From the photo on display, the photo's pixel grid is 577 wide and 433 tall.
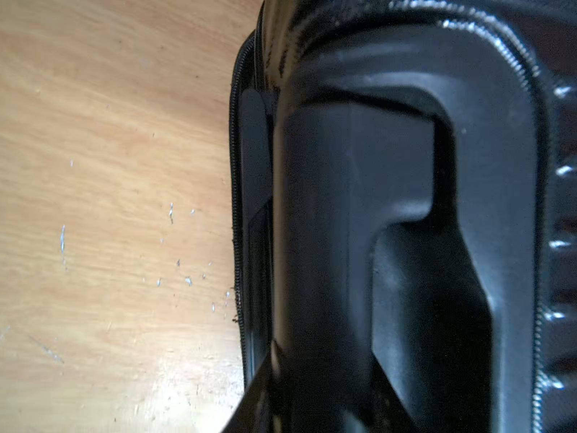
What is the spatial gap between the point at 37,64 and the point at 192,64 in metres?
0.120

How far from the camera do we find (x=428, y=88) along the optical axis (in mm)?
58

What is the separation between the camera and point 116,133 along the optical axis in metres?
0.230

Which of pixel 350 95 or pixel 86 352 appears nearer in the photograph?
pixel 350 95

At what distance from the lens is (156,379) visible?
23.4 centimetres

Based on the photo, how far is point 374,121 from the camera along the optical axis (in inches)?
2.35

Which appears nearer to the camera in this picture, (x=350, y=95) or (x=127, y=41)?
(x=350, y=95)

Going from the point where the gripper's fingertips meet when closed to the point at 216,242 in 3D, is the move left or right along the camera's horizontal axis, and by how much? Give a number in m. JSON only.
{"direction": "left", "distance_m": 0.078}

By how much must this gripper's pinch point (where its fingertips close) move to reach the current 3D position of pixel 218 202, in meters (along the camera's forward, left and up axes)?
(0.150, 0.076, 0.063)

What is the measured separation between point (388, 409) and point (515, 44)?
98 millimetres

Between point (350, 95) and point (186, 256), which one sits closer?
point (350, 95)

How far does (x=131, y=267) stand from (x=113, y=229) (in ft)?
0.116

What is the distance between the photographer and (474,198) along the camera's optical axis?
6.3 cm

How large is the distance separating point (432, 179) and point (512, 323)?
0.050 meters

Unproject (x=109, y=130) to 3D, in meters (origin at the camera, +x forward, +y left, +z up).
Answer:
(0.229, 0.157, 0.071)

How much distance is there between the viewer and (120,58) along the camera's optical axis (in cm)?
23.2

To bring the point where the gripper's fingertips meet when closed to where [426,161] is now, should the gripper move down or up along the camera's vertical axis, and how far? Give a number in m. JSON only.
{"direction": "up", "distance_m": 0.064}

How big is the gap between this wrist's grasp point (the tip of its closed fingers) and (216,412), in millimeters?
212

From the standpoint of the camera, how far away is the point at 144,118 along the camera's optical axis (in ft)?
0.770

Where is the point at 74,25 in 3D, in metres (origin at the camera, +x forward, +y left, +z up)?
(0.226, 0.183, 0.154)

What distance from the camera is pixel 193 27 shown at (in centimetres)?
24.4

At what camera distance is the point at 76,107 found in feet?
0.739

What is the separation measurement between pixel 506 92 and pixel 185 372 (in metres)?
0.291

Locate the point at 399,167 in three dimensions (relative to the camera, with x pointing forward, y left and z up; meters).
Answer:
(0.061, -0.029, 0.012)

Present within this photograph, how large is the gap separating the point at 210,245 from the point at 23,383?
6.85 inches
